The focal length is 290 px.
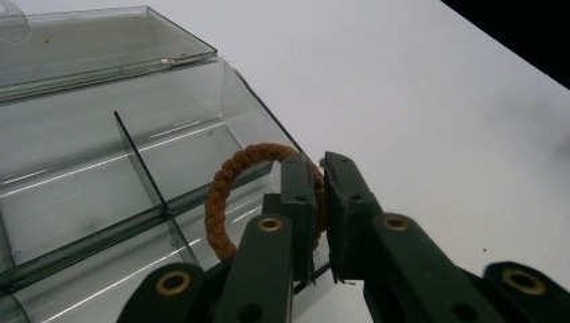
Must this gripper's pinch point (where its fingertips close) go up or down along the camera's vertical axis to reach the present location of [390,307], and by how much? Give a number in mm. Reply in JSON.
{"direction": "down", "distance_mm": 25}

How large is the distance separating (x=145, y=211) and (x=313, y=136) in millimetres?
121

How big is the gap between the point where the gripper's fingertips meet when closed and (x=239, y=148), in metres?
0.079

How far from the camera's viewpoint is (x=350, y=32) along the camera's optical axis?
313mm

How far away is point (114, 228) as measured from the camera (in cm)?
12.2

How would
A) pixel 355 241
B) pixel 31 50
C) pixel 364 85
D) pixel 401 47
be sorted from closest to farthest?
pixel 355 241, pixel 31 50, pixel 364 85, pixel 401 47

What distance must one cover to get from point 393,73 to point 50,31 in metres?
0.281

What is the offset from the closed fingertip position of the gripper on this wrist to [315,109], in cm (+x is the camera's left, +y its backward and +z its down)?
(-1.3, -11.1, -4.7)

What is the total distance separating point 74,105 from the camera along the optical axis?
0.134 metres

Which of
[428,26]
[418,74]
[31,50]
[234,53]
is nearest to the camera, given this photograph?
[31,50]

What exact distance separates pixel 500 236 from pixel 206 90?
21.6 centimetres

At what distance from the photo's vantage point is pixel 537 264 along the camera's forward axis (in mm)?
190

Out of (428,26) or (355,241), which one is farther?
(428,26)

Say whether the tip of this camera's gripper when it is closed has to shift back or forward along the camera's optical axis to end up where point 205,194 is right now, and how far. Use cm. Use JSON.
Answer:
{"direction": "forward", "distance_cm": 3.0}

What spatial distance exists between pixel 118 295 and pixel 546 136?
14.99 inches

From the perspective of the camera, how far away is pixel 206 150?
175mm

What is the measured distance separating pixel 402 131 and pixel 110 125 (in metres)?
0.205

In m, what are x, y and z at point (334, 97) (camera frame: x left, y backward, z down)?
(-0.040, -0.240, -0.053)

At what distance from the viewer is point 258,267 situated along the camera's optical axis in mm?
57

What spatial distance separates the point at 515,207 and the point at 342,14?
0.258 meters

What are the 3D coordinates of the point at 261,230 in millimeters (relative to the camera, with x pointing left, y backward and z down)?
(6, -69, 16)

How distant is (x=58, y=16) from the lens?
0.686 feet

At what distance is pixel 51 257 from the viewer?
4.36 inches

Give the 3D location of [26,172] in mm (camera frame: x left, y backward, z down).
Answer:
(124, -139, 5)

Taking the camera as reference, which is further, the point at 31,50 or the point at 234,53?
the point at 234,53

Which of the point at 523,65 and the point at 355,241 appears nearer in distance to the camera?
the point at 355,241

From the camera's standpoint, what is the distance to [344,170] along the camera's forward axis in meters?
0.096
